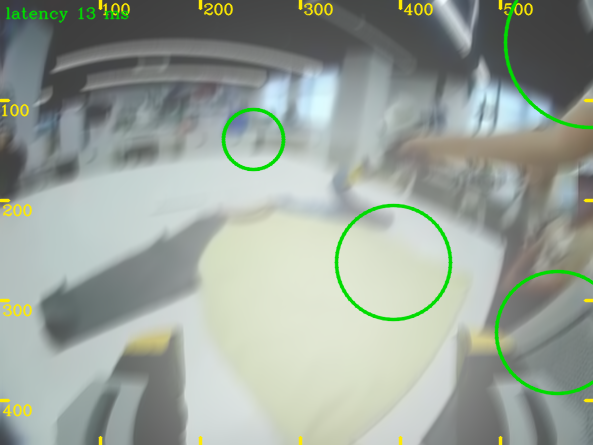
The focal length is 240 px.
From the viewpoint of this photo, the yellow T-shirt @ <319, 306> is 10.2in away.
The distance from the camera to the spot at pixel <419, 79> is 145.7in.
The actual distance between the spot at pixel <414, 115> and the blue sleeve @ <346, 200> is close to 8.8in.
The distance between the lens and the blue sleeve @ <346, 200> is 19.1in.
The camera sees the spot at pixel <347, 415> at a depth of 5.5in.
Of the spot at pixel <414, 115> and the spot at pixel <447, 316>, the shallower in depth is the spot at pixel <447, 316>.
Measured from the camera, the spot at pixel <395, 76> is 161.3in away.
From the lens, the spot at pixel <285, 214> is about 19.1in away.
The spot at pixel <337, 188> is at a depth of 18.8in.
